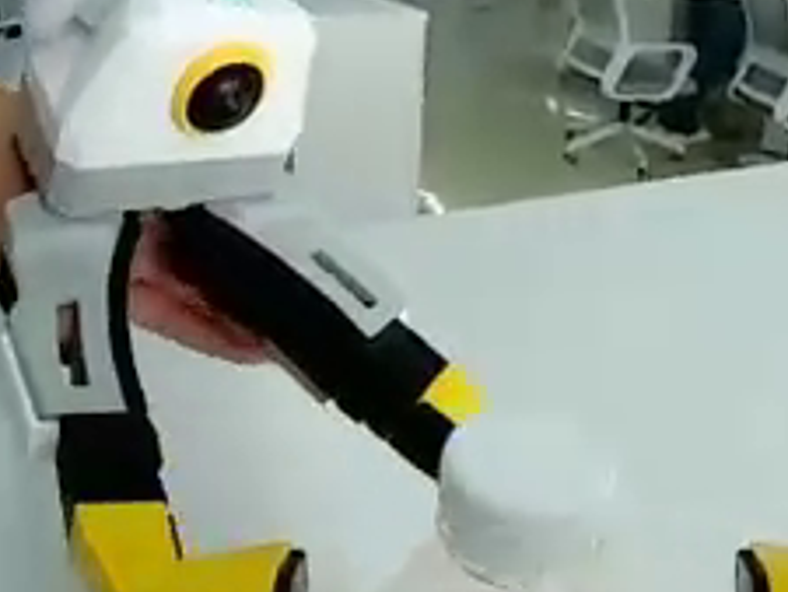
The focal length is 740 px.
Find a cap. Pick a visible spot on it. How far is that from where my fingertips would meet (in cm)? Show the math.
Where the fingertips would meet: pixel (567, 520), depth ≈ 12.8 cm
Cap: pixel (530, 488), depth ≈ 12.5 cm
Ahead = object depth - fingertip depth = 12.5 - 12.8 = -0.3 cm
Right of the fingertips ≈ -0.7 cm
Down from the fingertips ≈ -0.7 cm
Distance = sqrt(ahead^2 + right^2 + down^2) = sqrt((-0.3)^2 + (-0.7)^2 + (-0.7)^2) = 1.0 cm
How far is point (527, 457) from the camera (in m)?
0.13
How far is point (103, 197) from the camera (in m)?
0.17
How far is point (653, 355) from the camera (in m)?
0.48
